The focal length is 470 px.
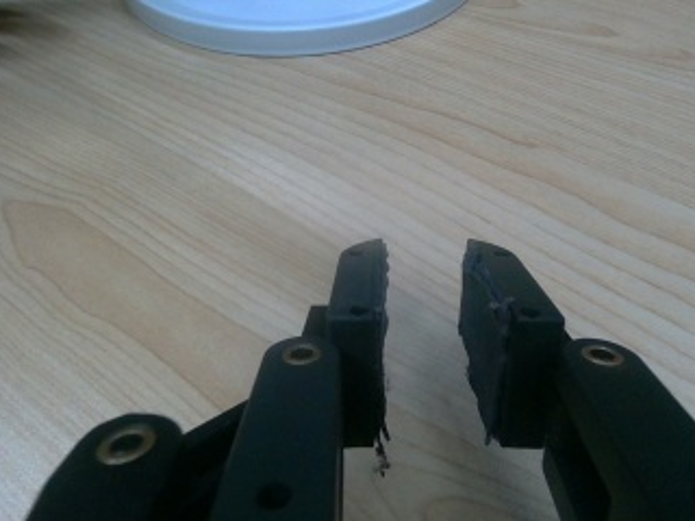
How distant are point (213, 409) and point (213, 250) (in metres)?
0.053

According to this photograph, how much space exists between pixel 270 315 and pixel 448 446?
6.3cm

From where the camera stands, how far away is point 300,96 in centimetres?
20.3

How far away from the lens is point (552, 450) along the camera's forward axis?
73 mm

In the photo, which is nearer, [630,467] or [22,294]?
[630,467]

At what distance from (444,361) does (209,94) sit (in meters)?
0.152

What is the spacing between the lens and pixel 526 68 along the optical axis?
0.205 meters

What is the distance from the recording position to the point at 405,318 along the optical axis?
140 mm

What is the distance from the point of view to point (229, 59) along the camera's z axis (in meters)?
0.221

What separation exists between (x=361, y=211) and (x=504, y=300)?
93 mm

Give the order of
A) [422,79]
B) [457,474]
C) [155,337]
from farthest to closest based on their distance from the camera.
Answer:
[422,79]
[155,337]
[457,474]

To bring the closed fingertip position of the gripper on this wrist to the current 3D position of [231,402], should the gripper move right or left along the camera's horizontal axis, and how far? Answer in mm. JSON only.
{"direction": "left", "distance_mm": 47}

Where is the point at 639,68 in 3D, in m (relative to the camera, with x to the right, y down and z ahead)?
(0.130, -0.086, 0.201)

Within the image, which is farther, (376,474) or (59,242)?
(59,242)

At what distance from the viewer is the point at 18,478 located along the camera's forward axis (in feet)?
0.404

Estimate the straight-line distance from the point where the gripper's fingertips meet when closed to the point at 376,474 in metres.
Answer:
0.048

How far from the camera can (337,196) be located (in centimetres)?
16.9

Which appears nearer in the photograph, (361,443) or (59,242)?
(361,443)

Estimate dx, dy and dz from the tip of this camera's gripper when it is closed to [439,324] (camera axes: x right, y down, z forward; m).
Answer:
(0.011, 0.012, 0.027)

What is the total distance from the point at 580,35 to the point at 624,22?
2.7 cm

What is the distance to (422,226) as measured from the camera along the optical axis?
15.9cm

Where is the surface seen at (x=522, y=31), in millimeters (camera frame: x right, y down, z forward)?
(85, -111, 222)

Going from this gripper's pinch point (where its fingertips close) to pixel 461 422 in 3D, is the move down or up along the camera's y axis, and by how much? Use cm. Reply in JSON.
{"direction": "down", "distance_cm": 3.6}

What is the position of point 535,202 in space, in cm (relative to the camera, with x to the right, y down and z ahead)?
(6.6, -2.0, 16.2)

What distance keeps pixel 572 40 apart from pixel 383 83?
9.5 cm

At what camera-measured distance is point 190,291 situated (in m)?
0.151

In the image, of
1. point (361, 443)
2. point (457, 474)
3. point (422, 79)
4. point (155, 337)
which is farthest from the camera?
point (422, 79)
